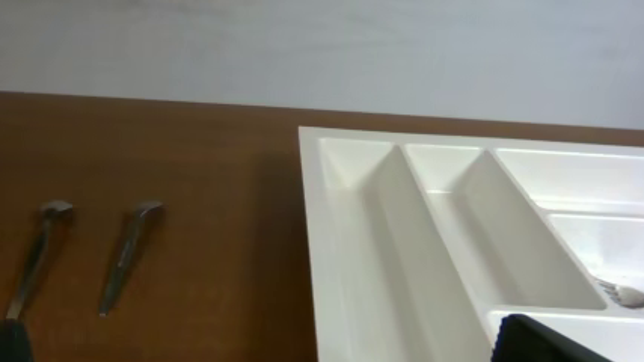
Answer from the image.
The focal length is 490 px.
[request] Determine whether the thin silver metal utensil at 147,207 lies to the right or left of the gripper in image coordinates.
[reply] left
[request] Is the tray at 471,228 found to the left or right of the thin silver metal utensil at 147,207 in this wrist-cam image?
[reply] right
